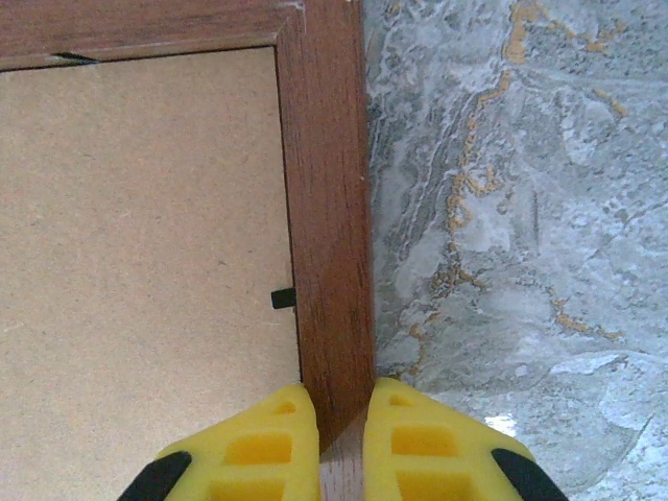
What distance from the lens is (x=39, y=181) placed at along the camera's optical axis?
3.90 inches

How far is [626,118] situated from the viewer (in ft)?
0.268

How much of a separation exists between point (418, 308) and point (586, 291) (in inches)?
1.47

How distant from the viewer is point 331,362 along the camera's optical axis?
93 mm

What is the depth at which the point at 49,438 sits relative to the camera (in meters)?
0.117

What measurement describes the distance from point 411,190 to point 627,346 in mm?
61

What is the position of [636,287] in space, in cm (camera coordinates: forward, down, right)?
(8.9, 0.8, 6.6)

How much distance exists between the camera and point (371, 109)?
87 millimetres

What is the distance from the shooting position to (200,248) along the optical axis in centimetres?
9.8

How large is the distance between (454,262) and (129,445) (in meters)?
0.102

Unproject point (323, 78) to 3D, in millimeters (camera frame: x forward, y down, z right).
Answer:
(82, -35, -2)

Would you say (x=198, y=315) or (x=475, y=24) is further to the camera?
(x=198, y=315)

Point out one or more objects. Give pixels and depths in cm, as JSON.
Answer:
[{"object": "backing board", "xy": [137, 261], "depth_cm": 10.1}]

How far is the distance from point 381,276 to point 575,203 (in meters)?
0.045

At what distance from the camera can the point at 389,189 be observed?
0.091 m

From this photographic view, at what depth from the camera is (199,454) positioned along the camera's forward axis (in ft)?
0.207
